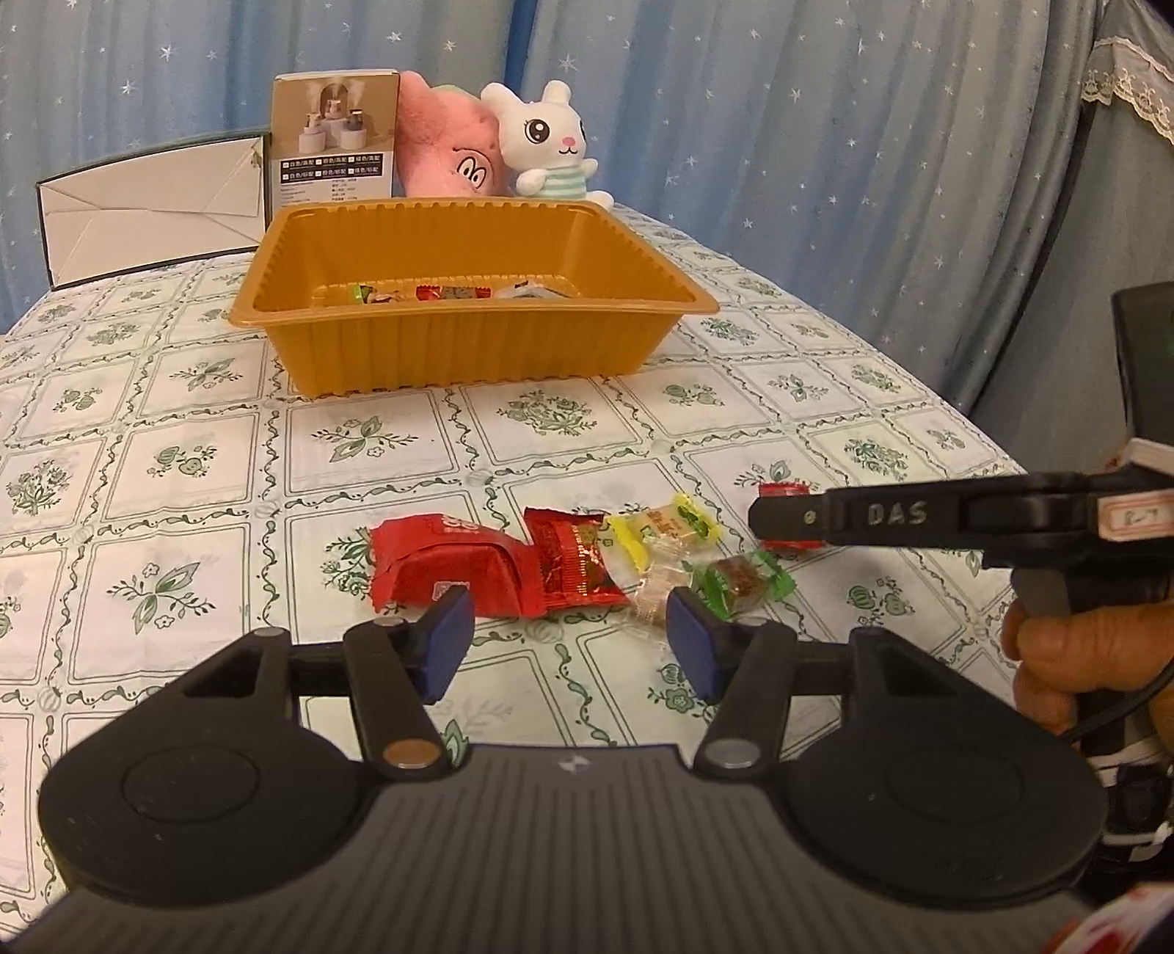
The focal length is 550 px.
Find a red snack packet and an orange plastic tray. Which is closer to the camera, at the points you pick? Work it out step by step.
Red snack packet: at (425, 555), depth ≈ 18.4 cm
Orange plastic tray: at (336, 346), depth ≈ 25.9 cm
Compare the depths: 18.4 < 25.9
Closer to the camera: red snack packet
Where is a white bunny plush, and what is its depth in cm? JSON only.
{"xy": [540, 137], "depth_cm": 52.1}
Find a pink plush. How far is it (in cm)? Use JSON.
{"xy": [446, 133], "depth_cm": 51.5}
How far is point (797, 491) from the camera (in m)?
0.25
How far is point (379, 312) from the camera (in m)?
0.24
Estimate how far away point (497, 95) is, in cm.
50.7
